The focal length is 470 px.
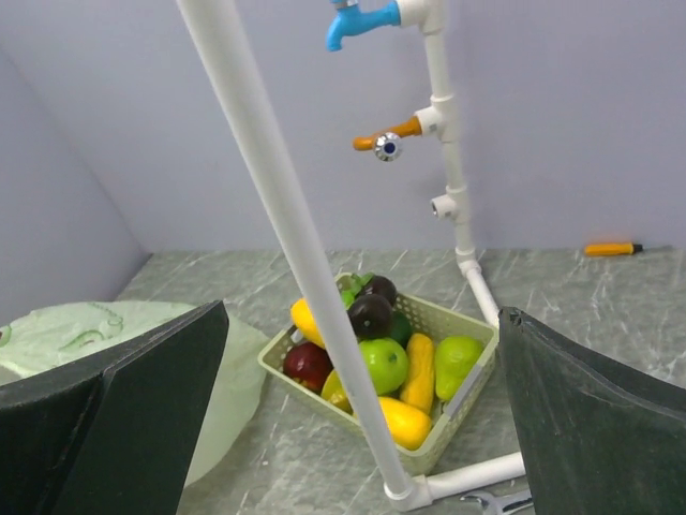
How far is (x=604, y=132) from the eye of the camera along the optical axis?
2.122 feet

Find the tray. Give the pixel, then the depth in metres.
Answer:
[449,429], 0.566 metres

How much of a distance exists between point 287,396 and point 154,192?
1.864ft

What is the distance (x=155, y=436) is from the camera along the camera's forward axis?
10.8 centimetres

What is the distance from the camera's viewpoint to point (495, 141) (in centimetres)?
70.8

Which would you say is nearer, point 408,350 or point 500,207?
point 408,350

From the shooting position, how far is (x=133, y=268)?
1.15m

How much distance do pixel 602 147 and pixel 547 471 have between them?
691mm

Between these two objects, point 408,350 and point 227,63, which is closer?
point 227,63

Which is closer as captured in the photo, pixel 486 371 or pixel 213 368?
pixel 213 368

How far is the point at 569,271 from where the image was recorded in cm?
76.1

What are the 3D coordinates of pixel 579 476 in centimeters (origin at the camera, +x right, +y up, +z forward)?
(4.5, -4.2, 8.5)

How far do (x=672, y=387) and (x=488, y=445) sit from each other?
22.16 inches

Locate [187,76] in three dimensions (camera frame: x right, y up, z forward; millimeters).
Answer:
(-265, 309, 812)

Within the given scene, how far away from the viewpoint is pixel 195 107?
0.85m

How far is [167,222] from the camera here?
42.93 inches

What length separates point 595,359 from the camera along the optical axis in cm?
9.5

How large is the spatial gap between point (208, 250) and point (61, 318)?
411 millimetres
